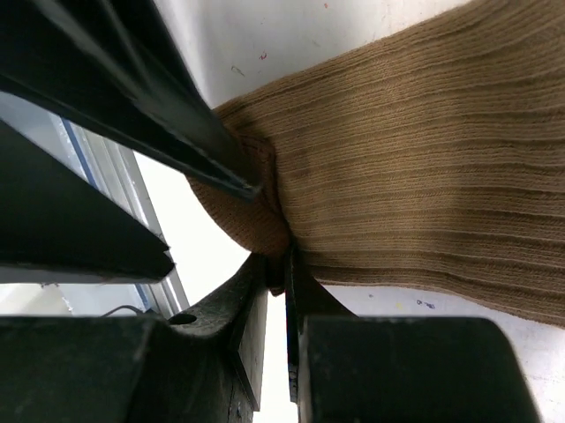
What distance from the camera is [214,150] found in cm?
8.0

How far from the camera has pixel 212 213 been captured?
0.132 m

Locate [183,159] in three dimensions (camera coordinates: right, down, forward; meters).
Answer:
(-0.023, -0.011, 0.074)

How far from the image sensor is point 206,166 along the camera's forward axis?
80 millimetres

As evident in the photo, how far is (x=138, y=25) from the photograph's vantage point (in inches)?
3.27

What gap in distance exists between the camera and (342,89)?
0.100 metres

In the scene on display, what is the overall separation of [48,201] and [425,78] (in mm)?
95

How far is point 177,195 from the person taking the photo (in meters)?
0.203

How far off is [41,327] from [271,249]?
103 millimetres

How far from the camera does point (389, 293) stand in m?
0.130

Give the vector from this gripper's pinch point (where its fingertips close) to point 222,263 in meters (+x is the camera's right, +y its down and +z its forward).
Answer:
(-0.034, 0.013, 0.054)

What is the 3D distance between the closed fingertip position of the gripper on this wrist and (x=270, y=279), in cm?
1.4

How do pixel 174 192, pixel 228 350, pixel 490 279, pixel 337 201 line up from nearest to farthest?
pixel 228 350 < pixel 490 279 < pixel 337 201 < pixel 174 192

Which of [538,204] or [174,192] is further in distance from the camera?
[174,192]

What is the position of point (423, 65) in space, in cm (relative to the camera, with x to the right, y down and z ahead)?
(3.3, -3.5, 8.4)

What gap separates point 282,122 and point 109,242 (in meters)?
0.065

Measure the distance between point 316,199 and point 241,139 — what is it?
35mm

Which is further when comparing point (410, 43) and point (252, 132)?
point (252, 132)

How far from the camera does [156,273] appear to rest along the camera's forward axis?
0.103 meters

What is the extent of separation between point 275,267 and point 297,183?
3.7 centimetres

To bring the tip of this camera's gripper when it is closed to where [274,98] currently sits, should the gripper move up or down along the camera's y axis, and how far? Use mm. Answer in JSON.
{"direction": "up", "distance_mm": 56}

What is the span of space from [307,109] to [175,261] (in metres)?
0.178

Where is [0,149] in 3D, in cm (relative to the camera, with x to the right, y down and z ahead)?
(-6.9, -1.4, 8.2)

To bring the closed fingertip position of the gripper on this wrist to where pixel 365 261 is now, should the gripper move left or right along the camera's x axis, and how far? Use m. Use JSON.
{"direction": "right", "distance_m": 0.031}

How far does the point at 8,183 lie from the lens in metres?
0.075

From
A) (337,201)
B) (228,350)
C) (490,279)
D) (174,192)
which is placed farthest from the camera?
(174,192)

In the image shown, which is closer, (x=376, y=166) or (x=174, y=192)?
(x=376, y=166)
